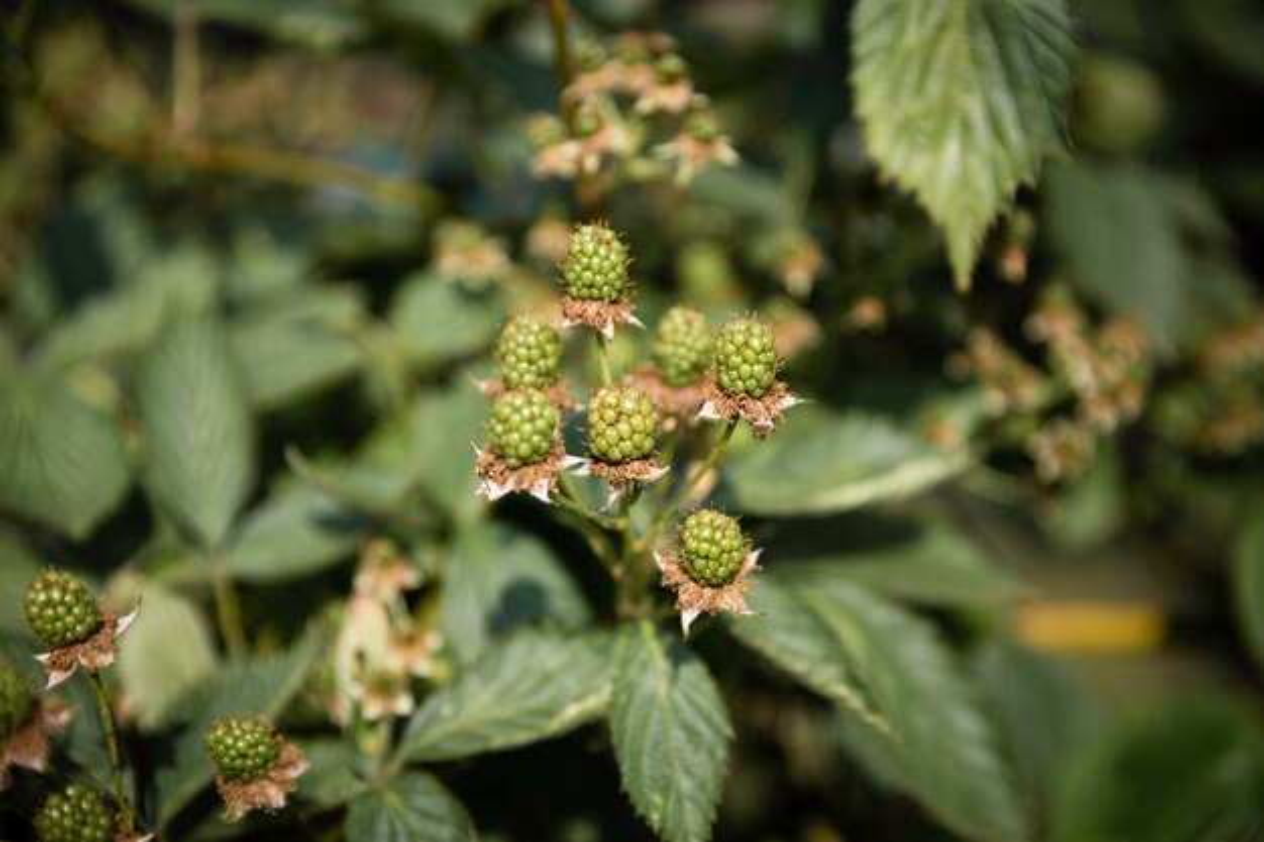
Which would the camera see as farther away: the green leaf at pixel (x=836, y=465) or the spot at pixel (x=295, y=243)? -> the spot at pixel (x=295, y=243)
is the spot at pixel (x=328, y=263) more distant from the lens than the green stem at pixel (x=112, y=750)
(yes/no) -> yes
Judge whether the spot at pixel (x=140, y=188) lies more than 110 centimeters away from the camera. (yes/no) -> no
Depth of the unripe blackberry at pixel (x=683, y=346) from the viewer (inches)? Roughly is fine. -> 12 inches
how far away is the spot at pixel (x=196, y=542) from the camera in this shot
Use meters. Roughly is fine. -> 0.34 meters
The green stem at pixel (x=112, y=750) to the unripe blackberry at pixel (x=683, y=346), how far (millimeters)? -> 127 millimeters
